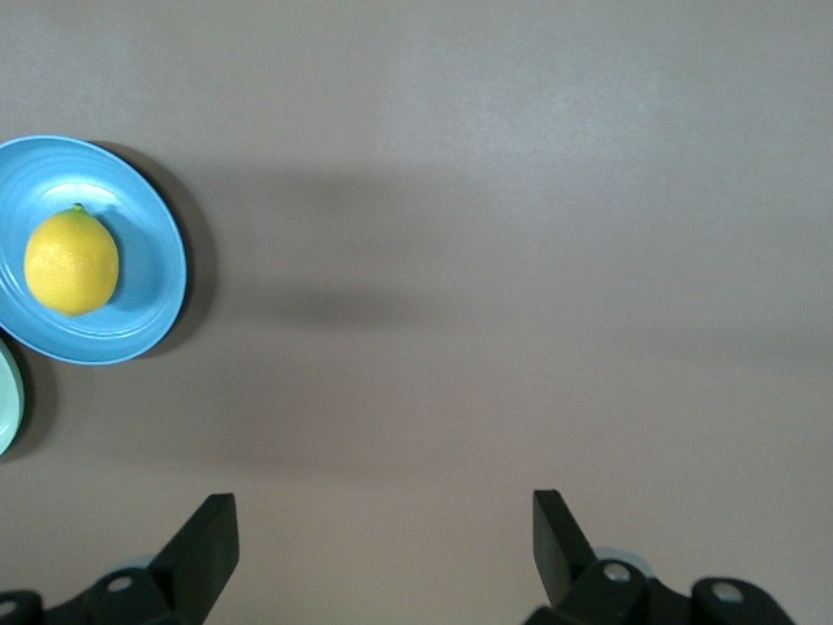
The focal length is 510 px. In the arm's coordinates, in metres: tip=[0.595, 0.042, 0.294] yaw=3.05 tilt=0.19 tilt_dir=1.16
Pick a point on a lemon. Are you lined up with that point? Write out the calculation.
Lemon: at (70, 263)
Where the gripper would land: (423, 285)
Error right in the image ≈ -0.272 m
Error up in the image ≈ 0.032 m
Image right, in the arm's axes = (cos(yaw), sin(yaw)) = (cos(3.05), sin(3.05)) = (-0.996, 0.091)
Image up, in the arm's axes = (-sin(yaw), cos(yaw)) = (-0.091, -0.996)
Move = error right × image right + error up × image up = -0.272 × (-0.996, 0.091) + 0.032 × (-0.091, -0.996) = (0.268, -0.057) m
Goal = tip + move = (0.595, 0.042) + (0.268, -0.057) = (0.863, -0.015) m
Distance to move = √(0.268² + (-0.057)²) = 0.274 m
Lined up (within 0.02 m)? 0.274 ≥ 0.02, so no
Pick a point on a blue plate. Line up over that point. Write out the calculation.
Blue plate: at (47, 172)
Where the gripper would land: (423, 285)
Error right in the image ≈ -0.316 m
Error up in the image ≈ 0.101 m
Image right, in the arm's axes = (cos(yaw), sin(yaw)) = (cos(3.05), sin(3.05)) = (-0.996, 0.091)
Image up, in the arm's axes = (-sin(yaw), cos(yaw)) = (-0.091, -0.996)
Move = error right × image right + error up × image up = -0.316 × (-0.996, 0.091) + 0.101 × (-0.091, -0.996) = (0.306, -0.129) m
Goal = tip + move = (0.595, 0.042) + (0.306, -0.129) = (0.901, -0.087) m
Distance to move = √(0.306² + (-0.129)²) = 0.332 m
Lined up before the move (within 0.02 m)? 0.332 ≥ 0.02, so no
